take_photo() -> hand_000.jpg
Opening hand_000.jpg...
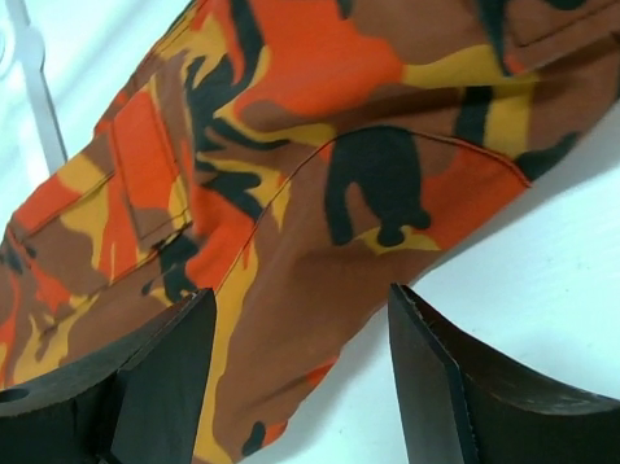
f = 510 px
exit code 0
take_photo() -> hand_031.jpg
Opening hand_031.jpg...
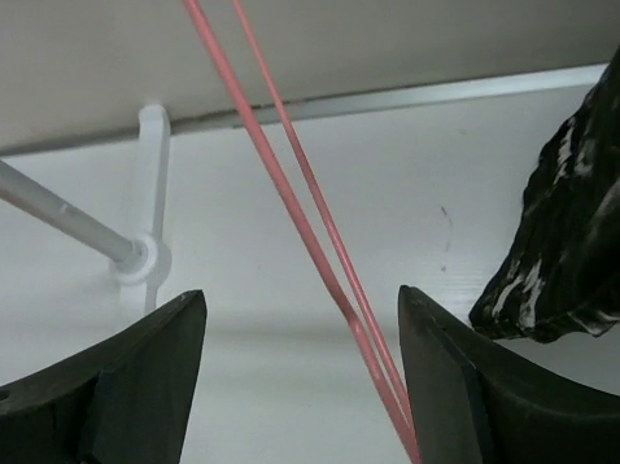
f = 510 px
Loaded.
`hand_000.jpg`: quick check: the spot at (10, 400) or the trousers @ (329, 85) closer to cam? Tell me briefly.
The spot at (10, 400).
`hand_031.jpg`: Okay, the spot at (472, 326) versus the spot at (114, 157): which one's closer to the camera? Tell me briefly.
Going with the spot at (472, 326).
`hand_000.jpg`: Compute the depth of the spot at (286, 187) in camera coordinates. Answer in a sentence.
I'd say 241 mm.
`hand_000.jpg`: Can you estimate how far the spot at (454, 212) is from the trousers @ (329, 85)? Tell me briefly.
Around 69 mm, point to point.
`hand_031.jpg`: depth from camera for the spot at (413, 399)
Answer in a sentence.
It's roughly 127 mm from the lens.
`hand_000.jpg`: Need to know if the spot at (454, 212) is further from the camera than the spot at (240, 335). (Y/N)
N
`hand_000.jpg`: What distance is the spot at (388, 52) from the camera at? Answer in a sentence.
The depth is 169 mm.
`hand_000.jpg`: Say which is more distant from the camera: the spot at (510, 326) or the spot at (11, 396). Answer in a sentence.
My answer is the spot at (510, 326).
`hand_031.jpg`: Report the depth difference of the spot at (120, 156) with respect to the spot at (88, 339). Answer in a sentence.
The spot at (120, 156) is 81 mm farther back.
